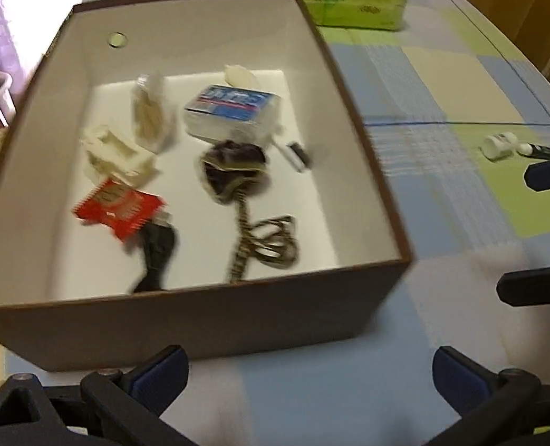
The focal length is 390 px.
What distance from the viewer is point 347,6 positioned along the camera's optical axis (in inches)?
20.55

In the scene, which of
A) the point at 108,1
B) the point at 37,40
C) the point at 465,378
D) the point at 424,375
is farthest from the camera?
the point at 37,40

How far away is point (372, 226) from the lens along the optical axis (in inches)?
9.57

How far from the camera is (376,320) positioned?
29.8 cm

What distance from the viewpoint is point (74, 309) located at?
0.574 ft

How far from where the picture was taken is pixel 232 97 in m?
0.375

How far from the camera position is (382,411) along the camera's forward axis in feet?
0.839

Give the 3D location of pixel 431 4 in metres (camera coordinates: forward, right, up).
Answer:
(0.673, 0.305, 0.458)

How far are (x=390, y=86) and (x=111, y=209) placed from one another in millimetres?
374

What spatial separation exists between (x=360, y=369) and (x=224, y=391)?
102 millimetres

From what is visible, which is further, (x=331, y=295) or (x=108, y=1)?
(x=108, y=1)

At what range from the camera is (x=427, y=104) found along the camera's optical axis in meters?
0.470

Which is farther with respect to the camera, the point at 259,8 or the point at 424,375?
the point at 259,8

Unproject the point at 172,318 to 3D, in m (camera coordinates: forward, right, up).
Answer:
(0.201, -0.055, -0.050)

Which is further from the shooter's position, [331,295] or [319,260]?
[319,260]

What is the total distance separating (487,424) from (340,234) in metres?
0.248

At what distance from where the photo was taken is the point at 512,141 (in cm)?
41.3

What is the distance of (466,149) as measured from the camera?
1.402 feet

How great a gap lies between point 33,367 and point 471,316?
14.39 inches

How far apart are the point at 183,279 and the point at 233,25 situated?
0.289m

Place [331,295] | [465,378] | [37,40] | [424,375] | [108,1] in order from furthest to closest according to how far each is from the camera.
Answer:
[37,40] > [108,1] > [424,375] > [331,295] > [465,378]

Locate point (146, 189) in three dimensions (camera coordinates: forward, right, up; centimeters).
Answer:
(35.3, -12.0, 3.2)

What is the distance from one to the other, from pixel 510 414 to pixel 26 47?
181.1 centimetres
